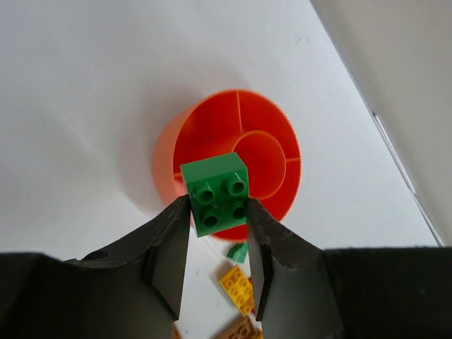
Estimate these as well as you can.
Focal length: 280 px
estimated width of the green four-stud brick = 0.031 meters
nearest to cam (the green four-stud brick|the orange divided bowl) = the green four-stud brick
